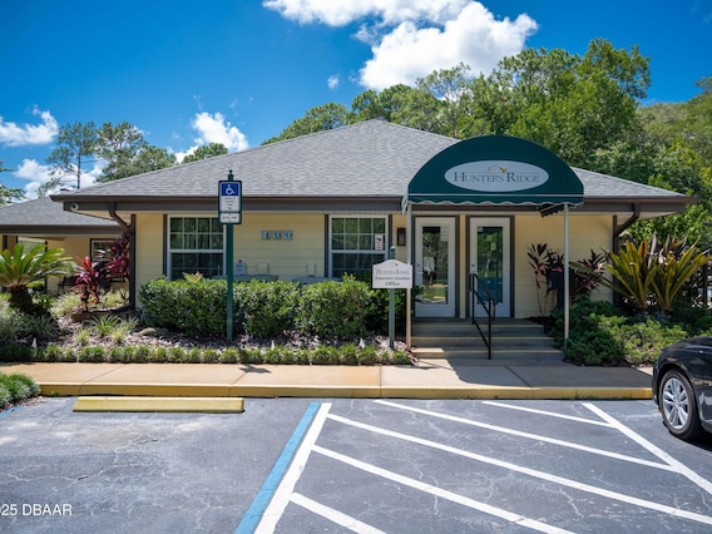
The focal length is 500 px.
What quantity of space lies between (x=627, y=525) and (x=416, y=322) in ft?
23.5

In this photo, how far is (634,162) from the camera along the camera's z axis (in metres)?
23.5

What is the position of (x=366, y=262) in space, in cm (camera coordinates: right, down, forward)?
(25, -10, 1154)

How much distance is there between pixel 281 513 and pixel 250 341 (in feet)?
19.1

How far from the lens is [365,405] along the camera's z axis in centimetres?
655

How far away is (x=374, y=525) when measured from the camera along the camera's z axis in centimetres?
350

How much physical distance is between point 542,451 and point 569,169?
5304 mm

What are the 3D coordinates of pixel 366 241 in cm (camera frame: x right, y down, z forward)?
(25, -60, 1158)

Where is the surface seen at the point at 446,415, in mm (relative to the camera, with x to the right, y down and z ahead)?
(1129, 1843, 6116)

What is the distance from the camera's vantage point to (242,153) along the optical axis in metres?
13.4

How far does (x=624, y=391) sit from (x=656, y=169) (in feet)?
69.7

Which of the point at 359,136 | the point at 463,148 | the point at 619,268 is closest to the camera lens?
the point at 463,148

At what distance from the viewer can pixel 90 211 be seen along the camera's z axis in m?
11.3

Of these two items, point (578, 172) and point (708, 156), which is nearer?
point (578, 172)

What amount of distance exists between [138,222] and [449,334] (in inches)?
299

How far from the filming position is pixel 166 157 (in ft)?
177

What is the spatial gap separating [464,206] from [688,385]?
648 cm

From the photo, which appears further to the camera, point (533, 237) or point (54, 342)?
point (533, 237)

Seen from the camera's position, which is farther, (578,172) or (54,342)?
(578,172)

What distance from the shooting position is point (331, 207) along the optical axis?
1040 cm

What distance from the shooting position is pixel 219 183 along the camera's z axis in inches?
358

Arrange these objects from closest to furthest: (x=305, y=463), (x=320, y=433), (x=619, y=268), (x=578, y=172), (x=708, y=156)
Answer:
1. (x=305, y=463)
2. (x=320, y=433)
3. (x=619, y=268)
4. (x=578, y=172)
5. (x=708, y=156)

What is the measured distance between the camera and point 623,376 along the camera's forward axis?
25.0 feet
